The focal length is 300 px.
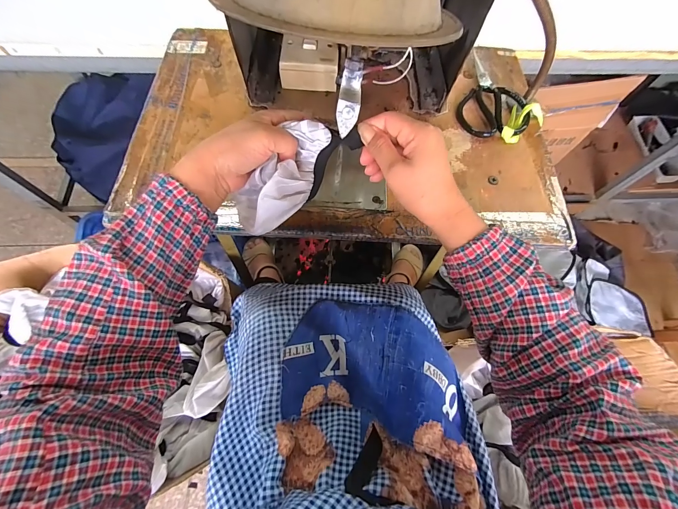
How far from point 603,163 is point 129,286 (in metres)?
1.60

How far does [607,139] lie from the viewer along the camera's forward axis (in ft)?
4.06

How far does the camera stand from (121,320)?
0.25 metres

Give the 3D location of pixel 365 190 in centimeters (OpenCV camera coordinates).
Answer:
(3.6, -8.6, 41.2)

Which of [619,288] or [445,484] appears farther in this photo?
[619,288]

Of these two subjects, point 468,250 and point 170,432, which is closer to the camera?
point 468,250

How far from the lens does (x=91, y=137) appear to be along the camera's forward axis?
1.08 meters

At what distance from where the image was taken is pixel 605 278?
3.465ft

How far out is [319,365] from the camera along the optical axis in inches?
18.55

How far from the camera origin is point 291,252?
1.18 meters

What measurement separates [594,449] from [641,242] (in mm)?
1463

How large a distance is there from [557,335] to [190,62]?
62.5 centimetres

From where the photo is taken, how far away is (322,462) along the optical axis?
40.1 cm

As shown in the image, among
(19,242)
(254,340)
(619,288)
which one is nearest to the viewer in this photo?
(254,340)

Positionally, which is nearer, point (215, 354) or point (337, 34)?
point (337, 34)

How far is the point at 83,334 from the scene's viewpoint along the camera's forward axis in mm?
234

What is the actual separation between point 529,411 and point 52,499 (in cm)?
35.1

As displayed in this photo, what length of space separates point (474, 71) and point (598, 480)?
55.4cm

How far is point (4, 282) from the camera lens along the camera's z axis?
0.59 meters

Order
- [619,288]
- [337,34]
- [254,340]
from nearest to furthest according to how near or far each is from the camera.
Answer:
1. [337,34]
2. [254,340]
3. [619,288]

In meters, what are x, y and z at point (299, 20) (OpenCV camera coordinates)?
(-0.028, -0.165, 0.213)

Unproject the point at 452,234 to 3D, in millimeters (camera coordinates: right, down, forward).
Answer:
(108, -19, 290)

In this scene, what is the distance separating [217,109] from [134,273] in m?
0.31
